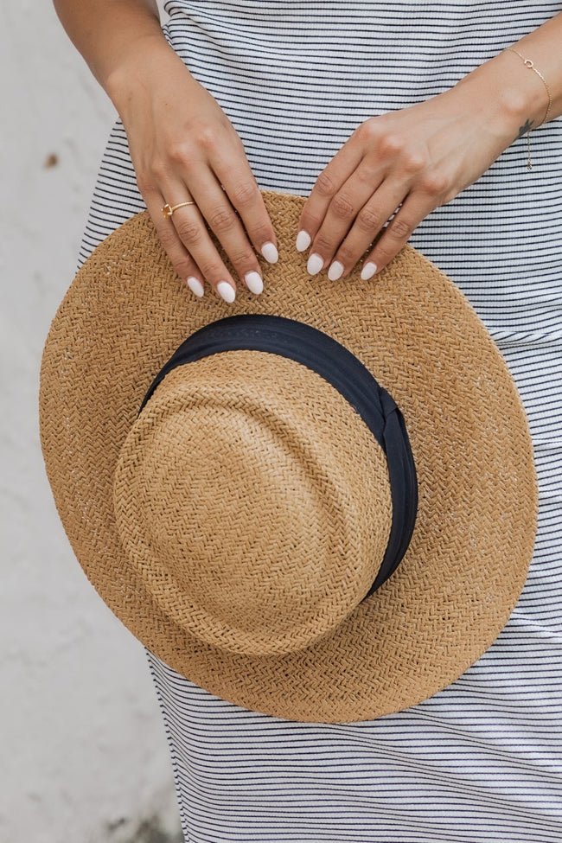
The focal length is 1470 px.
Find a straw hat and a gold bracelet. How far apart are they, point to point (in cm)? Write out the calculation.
Straw hat: pixel (290, 471), depth ≈ 92.3 cm
Gold bracelet: pixel (550, 99), depth ≈ 99.4 cm
Gap in the image plane ≈ 30.5 cm
Depth gap = 99.4 - 92.3 = 7.1 cm
Distance = √(gap in the image plane² + depth gap²) = √(30.5² + 7.1²) = 31.3 cm
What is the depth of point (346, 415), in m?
0.94
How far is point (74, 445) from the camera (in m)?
1.09
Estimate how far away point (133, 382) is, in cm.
105.9
